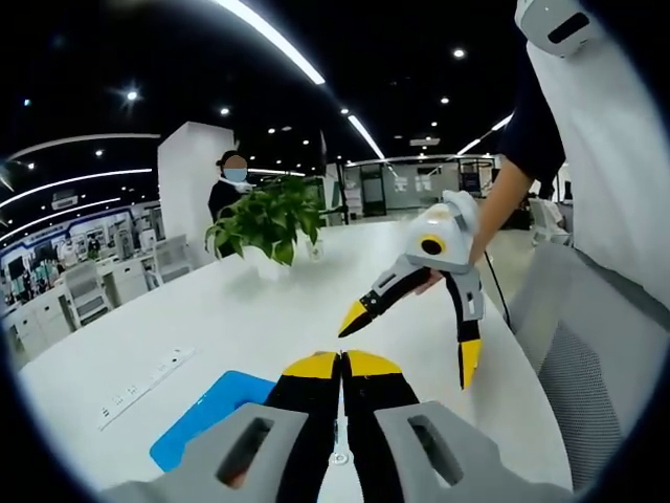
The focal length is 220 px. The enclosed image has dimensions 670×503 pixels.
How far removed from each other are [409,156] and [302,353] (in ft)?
19.844

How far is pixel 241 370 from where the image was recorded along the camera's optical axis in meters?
0.289

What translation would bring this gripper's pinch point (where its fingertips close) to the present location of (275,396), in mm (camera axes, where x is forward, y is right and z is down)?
(-53, -26, -8)

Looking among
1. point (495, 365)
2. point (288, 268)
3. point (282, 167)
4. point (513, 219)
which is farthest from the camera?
point (282, 167)

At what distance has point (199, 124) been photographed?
2446 mm

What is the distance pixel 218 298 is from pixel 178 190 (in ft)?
9.613

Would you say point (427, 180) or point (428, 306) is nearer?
point (428, 306)

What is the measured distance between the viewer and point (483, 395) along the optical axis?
182 mm

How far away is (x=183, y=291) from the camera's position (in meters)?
0.661

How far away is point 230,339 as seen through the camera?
14.90 inches

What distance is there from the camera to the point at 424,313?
0.399m

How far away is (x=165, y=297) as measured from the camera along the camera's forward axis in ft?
2.015

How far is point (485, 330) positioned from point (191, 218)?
323.5 cm

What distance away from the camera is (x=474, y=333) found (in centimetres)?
17.9

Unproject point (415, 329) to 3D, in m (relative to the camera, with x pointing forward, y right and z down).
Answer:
(0.355, 0.132, 0.136)

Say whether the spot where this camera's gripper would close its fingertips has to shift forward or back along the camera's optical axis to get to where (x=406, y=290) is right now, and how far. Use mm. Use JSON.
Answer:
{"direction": "forward", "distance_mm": 150}

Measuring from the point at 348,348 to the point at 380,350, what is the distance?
53 millimetres

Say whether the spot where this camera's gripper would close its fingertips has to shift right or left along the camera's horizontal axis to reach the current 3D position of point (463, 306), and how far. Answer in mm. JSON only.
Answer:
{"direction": "right", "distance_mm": 126}

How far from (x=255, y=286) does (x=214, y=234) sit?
0.214 m

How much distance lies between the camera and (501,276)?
87.31 inches

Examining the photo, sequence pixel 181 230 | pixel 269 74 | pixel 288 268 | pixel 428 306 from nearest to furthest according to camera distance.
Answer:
pixel 428 306
pixel 288 268
pixel 269 74
pixel 181 230

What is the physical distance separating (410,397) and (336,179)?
2062mm

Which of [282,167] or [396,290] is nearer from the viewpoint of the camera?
[396,290]

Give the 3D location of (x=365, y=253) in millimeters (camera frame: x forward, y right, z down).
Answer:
(901, 107, 5)

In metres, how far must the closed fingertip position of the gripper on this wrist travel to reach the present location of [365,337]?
0.261

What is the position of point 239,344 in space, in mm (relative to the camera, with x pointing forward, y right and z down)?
(361, -190, 174)

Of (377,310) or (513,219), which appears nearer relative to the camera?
(377,310)
